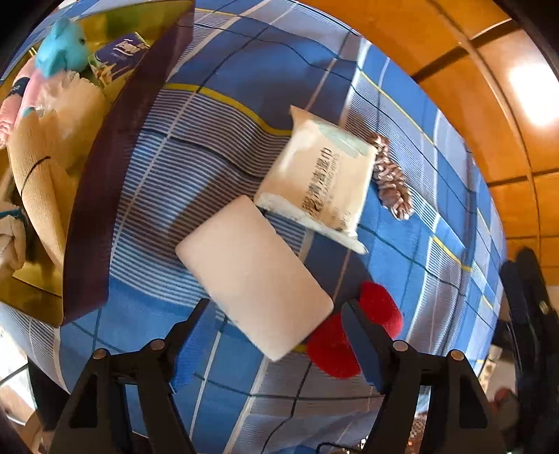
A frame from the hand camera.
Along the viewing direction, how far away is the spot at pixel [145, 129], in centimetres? It's about 12.0cm away.
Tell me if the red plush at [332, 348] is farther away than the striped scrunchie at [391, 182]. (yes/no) no
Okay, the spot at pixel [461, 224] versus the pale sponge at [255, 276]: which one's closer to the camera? The pale sponge at [255, 276] is closest.
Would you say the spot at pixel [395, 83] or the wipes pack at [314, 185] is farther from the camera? The spot at pixel [395, 83] is further away.
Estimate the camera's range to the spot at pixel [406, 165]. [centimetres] 21.0cm from the camera.
